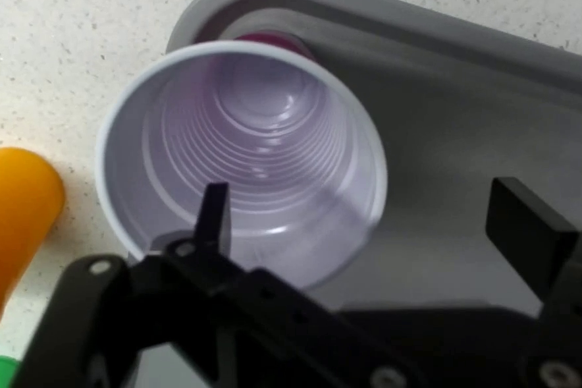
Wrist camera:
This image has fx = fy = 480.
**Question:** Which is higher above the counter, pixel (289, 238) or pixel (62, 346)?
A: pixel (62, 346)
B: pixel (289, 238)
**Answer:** A

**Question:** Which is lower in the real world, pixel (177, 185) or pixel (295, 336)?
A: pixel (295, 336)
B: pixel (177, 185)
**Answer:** B

